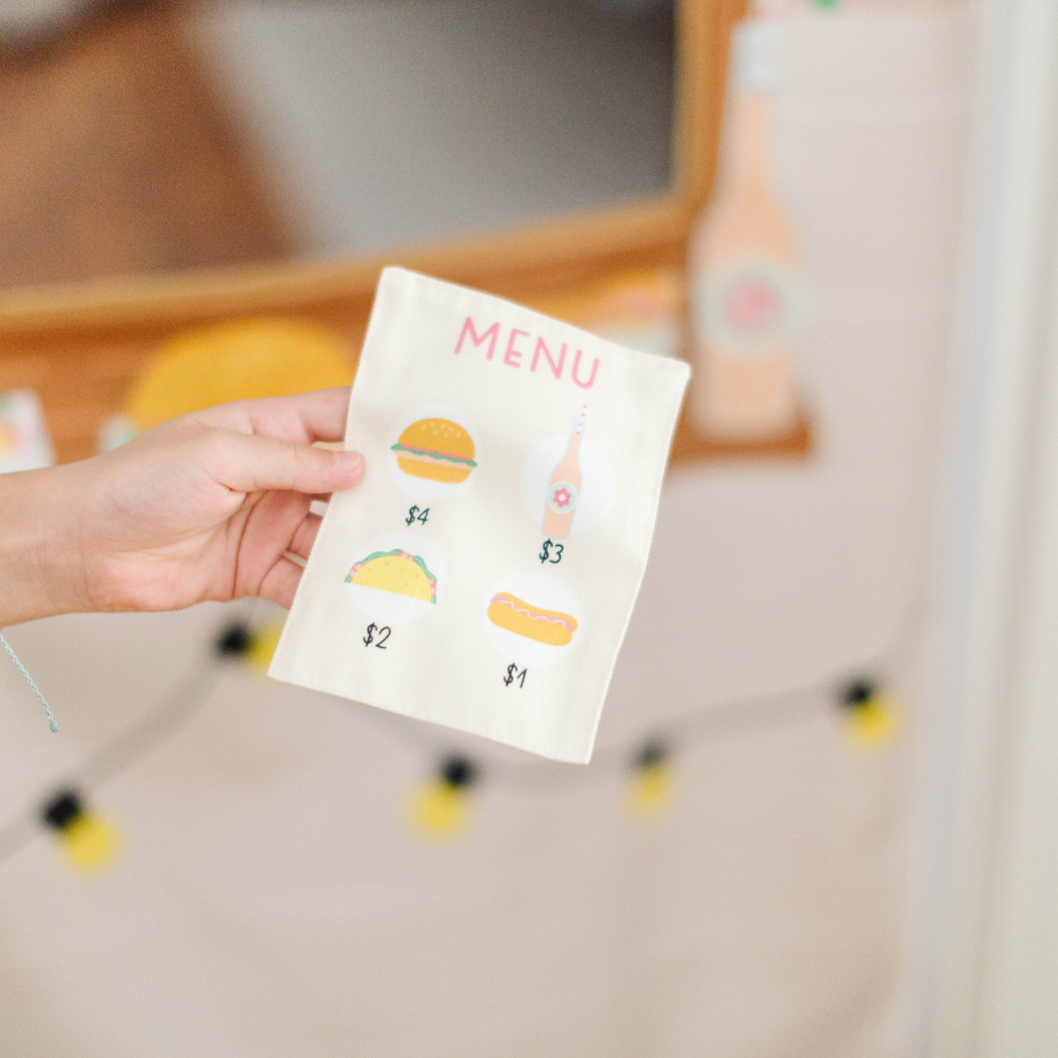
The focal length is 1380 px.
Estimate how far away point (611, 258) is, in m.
0.731
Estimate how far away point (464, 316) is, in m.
0.582
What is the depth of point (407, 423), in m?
0.582
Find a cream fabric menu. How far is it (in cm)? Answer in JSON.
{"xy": [484, 519], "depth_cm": 58.2}
